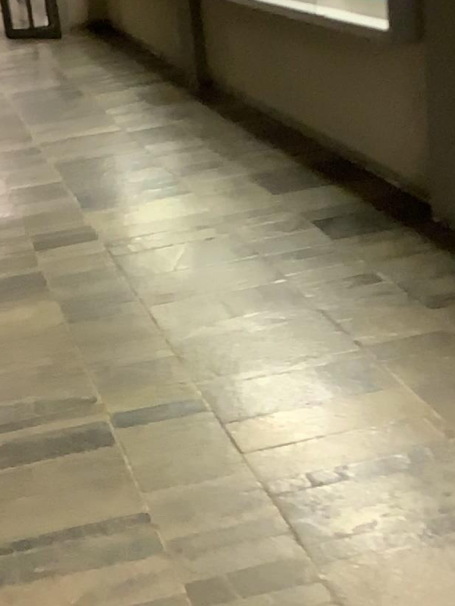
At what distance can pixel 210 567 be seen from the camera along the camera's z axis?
273 cm

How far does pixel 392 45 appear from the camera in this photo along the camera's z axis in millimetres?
4992

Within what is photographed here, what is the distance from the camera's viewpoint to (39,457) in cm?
335

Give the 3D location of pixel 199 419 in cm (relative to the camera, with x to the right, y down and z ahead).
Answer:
(-8, 35, 349)

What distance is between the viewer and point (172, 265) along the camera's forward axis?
191 inches

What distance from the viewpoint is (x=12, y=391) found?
3.81 m

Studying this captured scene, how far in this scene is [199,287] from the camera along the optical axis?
15.0 feet

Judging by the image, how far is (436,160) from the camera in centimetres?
486

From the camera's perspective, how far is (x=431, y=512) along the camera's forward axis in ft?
9.41

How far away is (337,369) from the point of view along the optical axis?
3.72 meters
